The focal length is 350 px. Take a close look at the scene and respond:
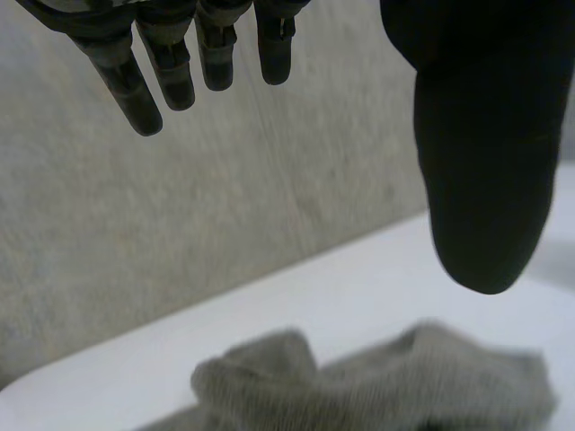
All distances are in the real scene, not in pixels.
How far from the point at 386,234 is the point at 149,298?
473 mm

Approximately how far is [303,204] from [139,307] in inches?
14.01

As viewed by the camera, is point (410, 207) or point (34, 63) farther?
point (410, 207)

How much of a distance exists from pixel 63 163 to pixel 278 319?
423mm

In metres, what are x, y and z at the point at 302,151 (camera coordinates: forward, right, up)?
(0.677, 0.027, 0.129)

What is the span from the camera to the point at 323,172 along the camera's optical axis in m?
0.697

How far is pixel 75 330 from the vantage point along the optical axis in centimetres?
60.4

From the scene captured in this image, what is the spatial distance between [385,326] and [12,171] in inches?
23.78

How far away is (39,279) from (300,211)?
463 millimetres

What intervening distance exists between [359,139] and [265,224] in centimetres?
25.6

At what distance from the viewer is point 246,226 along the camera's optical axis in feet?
2.182

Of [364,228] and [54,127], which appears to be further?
[364,228]

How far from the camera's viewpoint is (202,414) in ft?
1.302

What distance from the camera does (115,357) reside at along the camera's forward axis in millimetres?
559

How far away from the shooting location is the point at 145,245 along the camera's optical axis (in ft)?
2.023

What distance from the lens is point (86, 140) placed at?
22.33 inches

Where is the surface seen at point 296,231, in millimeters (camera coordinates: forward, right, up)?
(697, 15, -25)

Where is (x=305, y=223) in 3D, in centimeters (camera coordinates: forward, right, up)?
(70.0, 3.5, -0.9)

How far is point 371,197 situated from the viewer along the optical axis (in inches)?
29.01

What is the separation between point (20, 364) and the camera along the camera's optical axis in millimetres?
585

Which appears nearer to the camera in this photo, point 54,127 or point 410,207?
point 54,127
